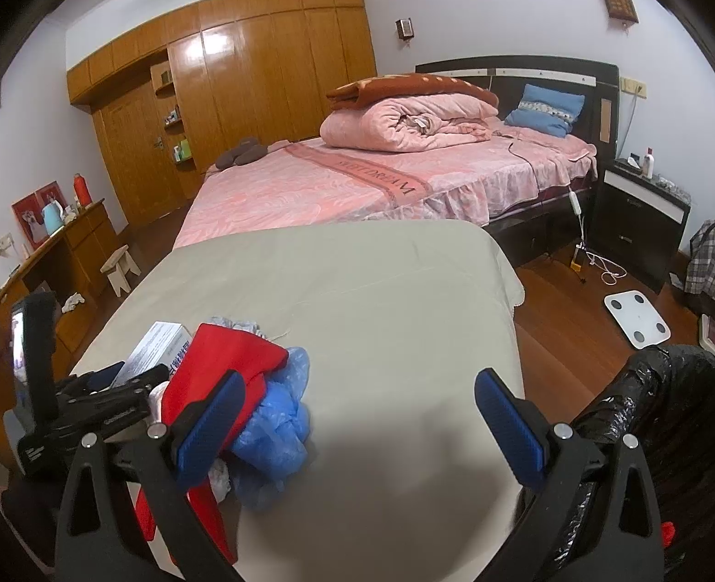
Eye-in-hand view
### What's the distance from my viewpoint to pixel x=442, y=192 in inches?
Around 28.8 in.

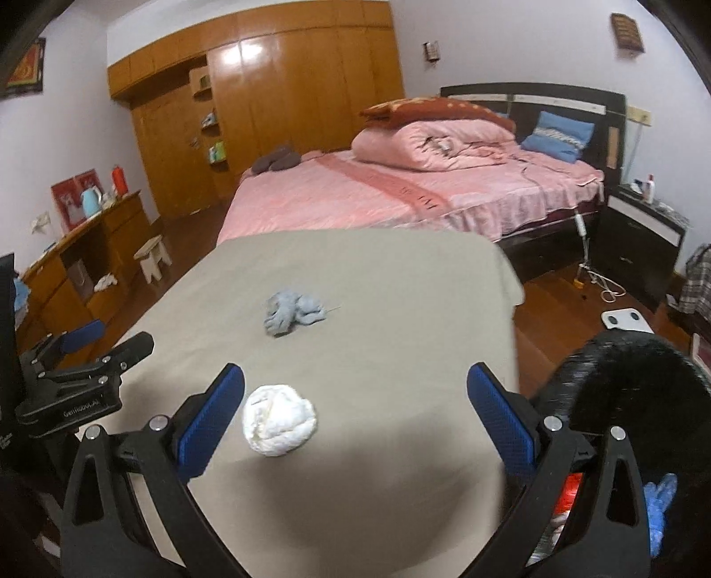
### What's the distance from my viewpoint to pixel x=397, y=383 in inches?
Around 9.1 in.

